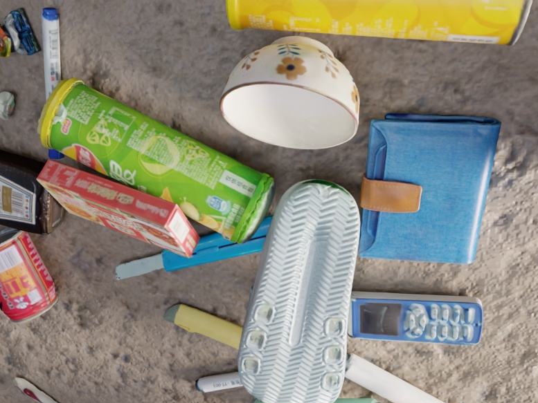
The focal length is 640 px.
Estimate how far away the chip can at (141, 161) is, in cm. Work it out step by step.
Opposite edges: (45, 102), (267, 214)
Physical span across the view ≈ 23.2 cm
Apparent span = √((267 − 45)² + (214 − 102)²) = 249 px
Distance = focal length × physical span / apparent span = 640 × 23.2 / 249 = 59.6 cm
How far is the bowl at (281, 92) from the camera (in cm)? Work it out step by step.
Opposite edges: (220, 99), (359, 99)
Physical span across the view ≈ 11.4 cm
Apparent span = 359 − 220 = 139 px
Distance = focal length × physical span / apparent span = 640 × 11.4 / 139 = 52.5 cm
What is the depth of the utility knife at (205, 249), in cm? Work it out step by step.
Opposite edges: (115, 277), (266, 233)
Physical span across the view ≈ 16.3 cm
Apparent span = √((266 − 115)² + (277 − 233)²) = 157 px
Distance = focal length × physical span / apparent span = 640 × 16.3 / 157 = 66.4 cm
